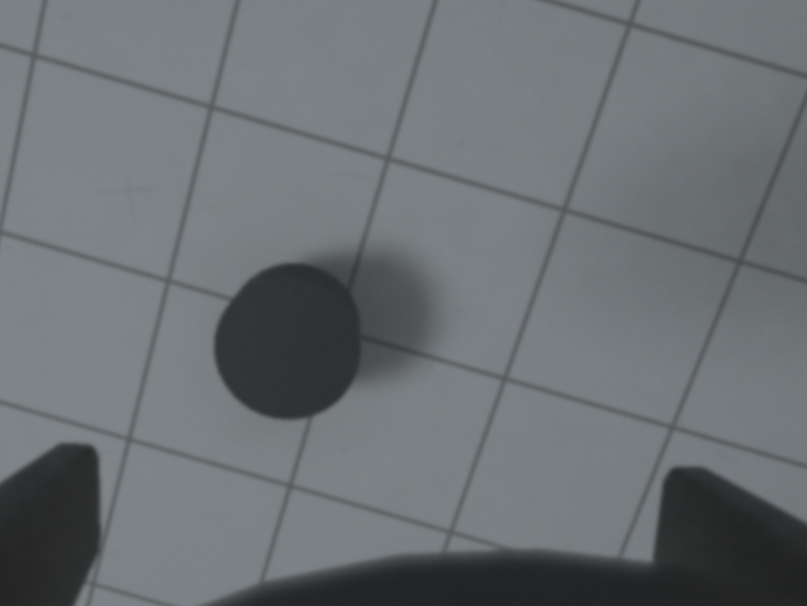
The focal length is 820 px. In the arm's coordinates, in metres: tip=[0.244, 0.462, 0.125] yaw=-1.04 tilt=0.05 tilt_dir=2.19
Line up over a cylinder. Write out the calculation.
Cylinder: pixel (289, 342)
Going straight down, the gripper lands at: (371, 332)
Offset right in the image ≈ -0.020 m
Offset up in the image ≈ 0.001 m
Image right, in the arm's axes = (cos(yaw), sin(yaw)) = (cos(-1.04), sin(-1.04)) = (0.506, -0.862)
Image up, in the arm's axes = (-sin(yaw), cos(yaw)) = (0.862, 0.506)
Move = offset right * image right + offset up * image up = -0.020 * (0.506, -0.862) + 0.001 * (0.862, 0.506) = (-0.009, 0.018) m
New position = tip + move = (0.244, 0.462) + (-0.009, 0.018) = (0.235, 0.480) m
Length of the move = sqrt((-0.009)^2 + 0.018^2) = 0.02012 m
Lined up already (within 0.02 m)? 0.02012 >= 0.02, so no
